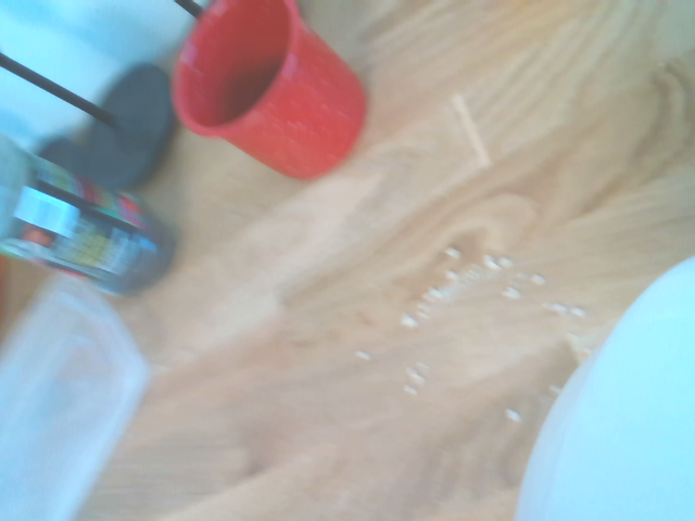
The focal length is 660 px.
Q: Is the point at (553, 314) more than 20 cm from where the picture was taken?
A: Yep.
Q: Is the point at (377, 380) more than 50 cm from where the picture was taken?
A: Nope.
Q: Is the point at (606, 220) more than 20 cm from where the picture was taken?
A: Yep.
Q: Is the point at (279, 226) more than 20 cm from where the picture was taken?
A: Yep.
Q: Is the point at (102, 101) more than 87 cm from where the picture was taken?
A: Nope.
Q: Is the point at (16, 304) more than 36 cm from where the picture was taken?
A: Yep.
